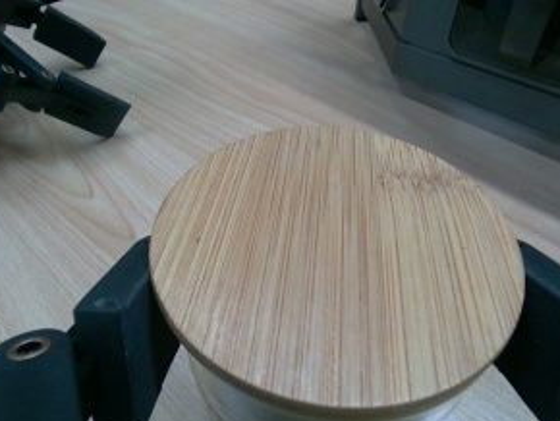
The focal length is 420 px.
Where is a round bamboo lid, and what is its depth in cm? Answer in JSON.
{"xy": [336, 263], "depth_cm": 6.1}
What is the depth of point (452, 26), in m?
0.219
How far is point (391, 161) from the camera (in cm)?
7.7
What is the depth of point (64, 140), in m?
0.246
